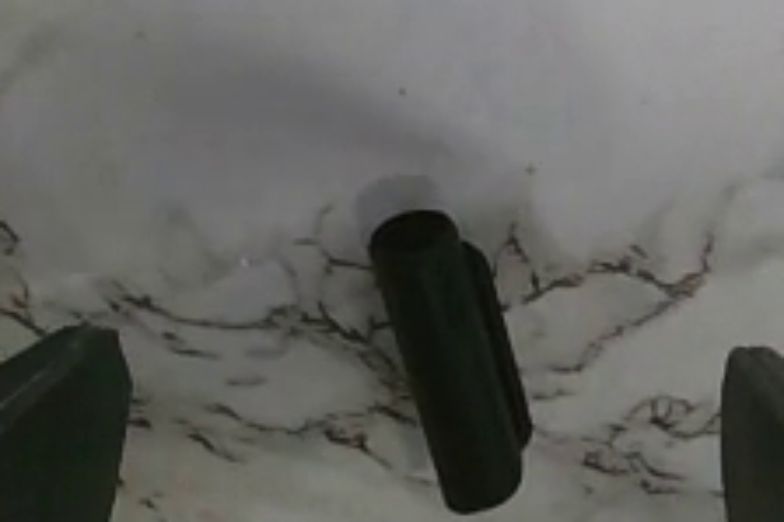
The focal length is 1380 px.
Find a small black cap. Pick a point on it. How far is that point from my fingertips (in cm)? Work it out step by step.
Where the fingertips would meet: pixel (405, 379), depth ≈ 14.9 cm
Small black cap: pixel (449, 359), depth ≈ 17.2 cm
Ahead = object depth − fingertip depth = 17.2 − 14.9 = 2.3 cm
Right of the fingertips ≈ 0.5 cm
Down from the fingertips ≈ 0.0 cm
Total distance = √(ahead² + right² + down²) = √(2.3² + 0.5² + 0.0²) = 2.4 cm
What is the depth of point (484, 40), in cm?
16.3
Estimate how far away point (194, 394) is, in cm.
17.5
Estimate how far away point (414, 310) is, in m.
0.17
